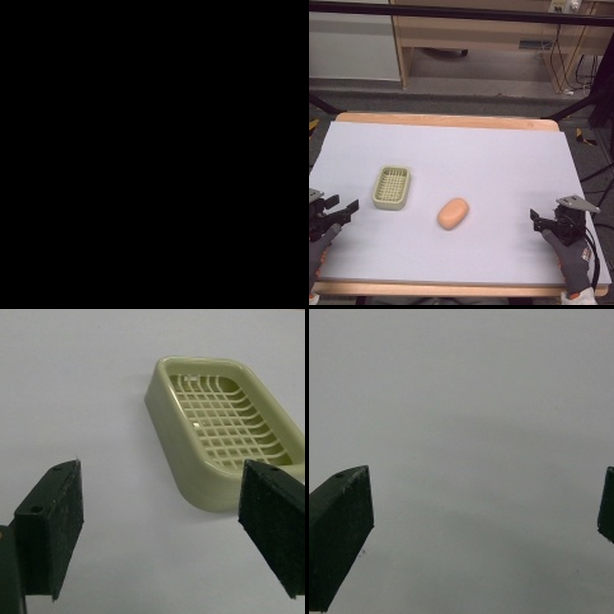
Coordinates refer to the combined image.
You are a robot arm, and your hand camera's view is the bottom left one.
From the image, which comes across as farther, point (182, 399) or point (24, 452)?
point (182, 399)

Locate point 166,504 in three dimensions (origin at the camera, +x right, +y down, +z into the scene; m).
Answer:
(0.008, 0.026, 0.177)

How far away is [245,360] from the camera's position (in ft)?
1.054

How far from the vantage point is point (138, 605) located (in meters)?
0.136

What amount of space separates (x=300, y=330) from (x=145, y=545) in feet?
1.305

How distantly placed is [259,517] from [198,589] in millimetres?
74

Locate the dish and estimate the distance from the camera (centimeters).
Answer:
(231, 430), 22.3 centimeters

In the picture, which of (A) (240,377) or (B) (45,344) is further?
(B) (45,344)

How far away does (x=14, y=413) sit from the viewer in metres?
0.198

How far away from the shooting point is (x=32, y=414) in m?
0.201

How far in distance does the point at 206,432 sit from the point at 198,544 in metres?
0.084

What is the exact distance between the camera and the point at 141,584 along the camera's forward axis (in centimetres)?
14.3

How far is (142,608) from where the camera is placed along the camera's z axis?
0.135 m

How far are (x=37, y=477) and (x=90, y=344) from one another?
166 mm

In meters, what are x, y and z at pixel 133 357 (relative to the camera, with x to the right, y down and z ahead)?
(-0.019, -0.101, 0.278)

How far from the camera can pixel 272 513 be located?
85 mm

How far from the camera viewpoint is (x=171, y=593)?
0.143 m
